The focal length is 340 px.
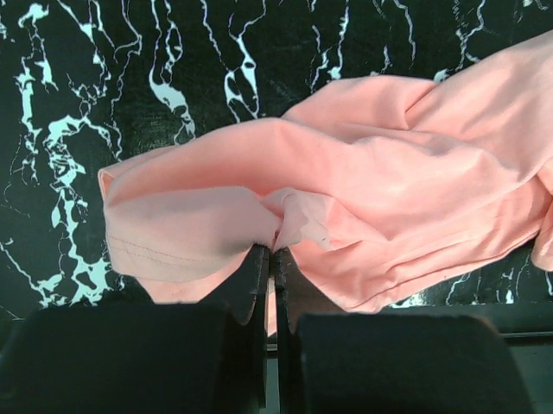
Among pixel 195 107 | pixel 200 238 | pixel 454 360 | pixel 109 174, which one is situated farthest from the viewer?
pixel 195 107

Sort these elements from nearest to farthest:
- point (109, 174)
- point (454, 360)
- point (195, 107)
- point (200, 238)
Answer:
1. point (454, 360)
2. point (200, 238)
3. point (109, 174)
4. point (195, 107)

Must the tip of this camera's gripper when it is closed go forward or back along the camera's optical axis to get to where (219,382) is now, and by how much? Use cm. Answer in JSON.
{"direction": "back", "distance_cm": 11.0}

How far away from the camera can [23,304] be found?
26.3 centimetres

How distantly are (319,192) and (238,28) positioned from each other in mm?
135

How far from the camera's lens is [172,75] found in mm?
246

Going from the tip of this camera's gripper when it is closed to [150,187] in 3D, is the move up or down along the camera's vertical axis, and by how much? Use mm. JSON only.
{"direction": "up", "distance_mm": 33}

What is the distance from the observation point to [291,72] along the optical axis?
0.26 m

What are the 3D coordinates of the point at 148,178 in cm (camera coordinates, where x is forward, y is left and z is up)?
(20.3, 7.8, 1.9)

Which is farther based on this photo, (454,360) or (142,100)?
(142,100)

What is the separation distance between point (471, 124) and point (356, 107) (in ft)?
0.29

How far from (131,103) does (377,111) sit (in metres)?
0.18

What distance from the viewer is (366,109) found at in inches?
10.00

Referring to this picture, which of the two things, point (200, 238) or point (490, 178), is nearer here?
point (200, 238)

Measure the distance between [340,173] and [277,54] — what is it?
103 mm

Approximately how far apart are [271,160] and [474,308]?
237 millimetres

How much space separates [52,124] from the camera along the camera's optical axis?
24.3cm

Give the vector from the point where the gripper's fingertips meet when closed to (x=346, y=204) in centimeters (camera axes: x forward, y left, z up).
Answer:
(9.6, -5.2, 2.3)

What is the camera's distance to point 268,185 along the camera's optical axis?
0.23m

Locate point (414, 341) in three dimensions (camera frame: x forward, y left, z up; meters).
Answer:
(0.032, -0.013, -0.013)

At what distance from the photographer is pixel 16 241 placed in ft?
0.83

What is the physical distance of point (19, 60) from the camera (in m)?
0.23

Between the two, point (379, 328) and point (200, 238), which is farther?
point (200, 238)

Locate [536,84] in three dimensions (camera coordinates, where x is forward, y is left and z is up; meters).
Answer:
(0.242, -0.187, 0.092)

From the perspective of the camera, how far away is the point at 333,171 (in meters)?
0.23

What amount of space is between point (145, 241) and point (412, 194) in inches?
7.33

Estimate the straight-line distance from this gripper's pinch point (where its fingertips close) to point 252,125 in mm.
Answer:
99
